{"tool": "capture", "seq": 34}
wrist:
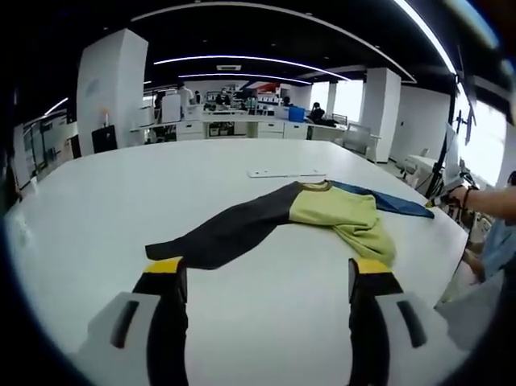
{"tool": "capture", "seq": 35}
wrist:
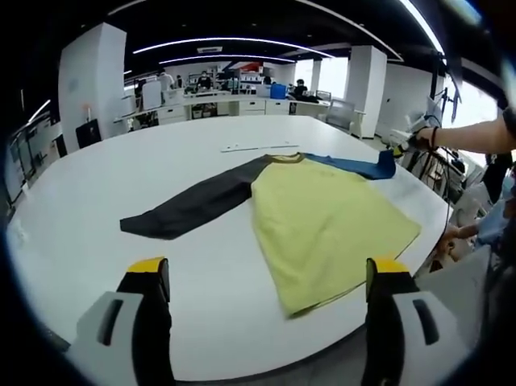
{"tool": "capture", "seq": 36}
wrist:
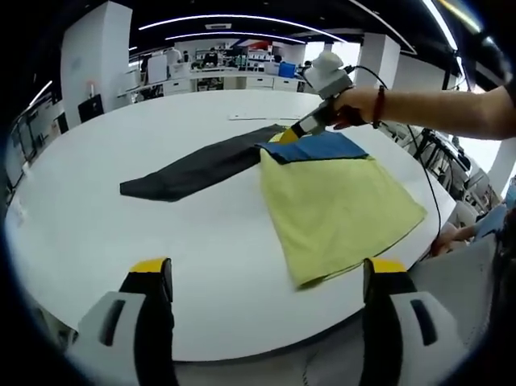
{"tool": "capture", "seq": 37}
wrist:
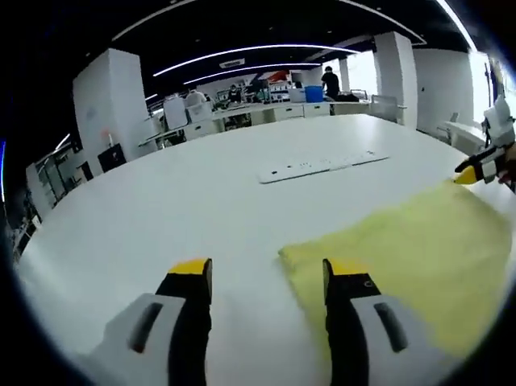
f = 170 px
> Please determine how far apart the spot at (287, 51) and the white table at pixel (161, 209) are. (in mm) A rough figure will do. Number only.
6375
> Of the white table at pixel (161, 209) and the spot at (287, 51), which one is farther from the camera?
spot at (287, 51)
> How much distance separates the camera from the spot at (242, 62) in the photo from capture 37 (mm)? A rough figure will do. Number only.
4642
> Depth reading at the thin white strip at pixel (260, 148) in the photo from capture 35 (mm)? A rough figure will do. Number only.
580
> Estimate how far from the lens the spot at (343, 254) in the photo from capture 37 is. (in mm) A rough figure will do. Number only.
143
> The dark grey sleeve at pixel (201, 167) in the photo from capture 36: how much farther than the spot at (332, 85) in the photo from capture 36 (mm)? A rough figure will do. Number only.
98
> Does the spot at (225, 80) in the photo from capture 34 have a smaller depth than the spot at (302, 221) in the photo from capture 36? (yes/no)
No
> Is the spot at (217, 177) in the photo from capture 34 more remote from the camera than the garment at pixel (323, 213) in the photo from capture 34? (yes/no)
Yes
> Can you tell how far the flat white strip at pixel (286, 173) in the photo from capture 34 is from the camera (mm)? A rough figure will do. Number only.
597
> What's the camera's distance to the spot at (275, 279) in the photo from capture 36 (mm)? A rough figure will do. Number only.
179
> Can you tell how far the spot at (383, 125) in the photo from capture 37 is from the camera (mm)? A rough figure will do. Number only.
571
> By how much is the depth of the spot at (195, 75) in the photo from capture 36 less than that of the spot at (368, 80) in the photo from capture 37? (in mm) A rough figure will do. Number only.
1604
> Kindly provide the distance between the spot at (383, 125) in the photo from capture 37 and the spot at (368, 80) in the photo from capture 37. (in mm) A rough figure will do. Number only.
4856
